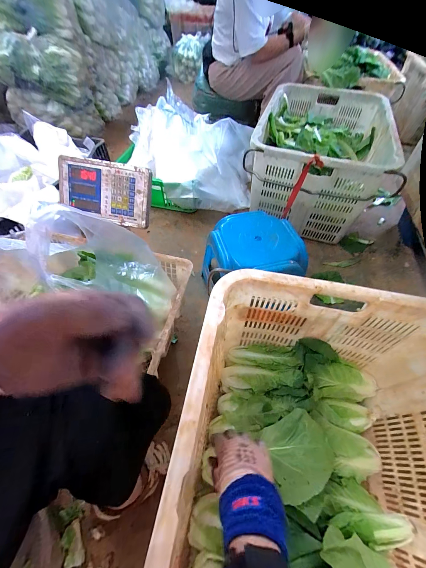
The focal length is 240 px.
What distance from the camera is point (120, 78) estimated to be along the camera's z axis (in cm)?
167.1

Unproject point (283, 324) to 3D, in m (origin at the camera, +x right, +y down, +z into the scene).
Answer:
(0.164, 0.095, 0.558)

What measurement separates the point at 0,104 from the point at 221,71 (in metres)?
1.178

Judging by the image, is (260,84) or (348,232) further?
(260,84)

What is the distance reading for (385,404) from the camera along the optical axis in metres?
0.570

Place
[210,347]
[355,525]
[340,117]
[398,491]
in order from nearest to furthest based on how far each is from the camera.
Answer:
[210,347]
[355,525]
[398,491]
[340,117]

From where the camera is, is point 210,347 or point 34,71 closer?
point 210,347

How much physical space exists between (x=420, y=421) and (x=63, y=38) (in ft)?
6.370

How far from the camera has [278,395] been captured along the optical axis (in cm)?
56.2

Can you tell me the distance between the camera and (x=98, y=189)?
61.6cm

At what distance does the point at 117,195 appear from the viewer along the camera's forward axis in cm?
61.6

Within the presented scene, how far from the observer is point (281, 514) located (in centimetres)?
27.7

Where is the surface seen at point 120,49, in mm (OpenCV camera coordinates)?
(-574, -1458, 1485)

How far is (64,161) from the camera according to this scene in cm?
60.1

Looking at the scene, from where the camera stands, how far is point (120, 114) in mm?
1647

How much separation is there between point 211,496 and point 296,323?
0.383 m

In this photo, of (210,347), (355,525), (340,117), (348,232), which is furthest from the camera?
(340,117)

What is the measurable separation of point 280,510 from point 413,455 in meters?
0.386

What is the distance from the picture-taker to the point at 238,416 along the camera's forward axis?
537 mm

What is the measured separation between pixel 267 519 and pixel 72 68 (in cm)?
173.5

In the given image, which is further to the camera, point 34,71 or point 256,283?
point 34,71

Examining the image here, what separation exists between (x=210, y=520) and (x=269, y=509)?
231 millimetres

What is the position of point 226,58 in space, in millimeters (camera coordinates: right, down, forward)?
(70, -1187, 1259)
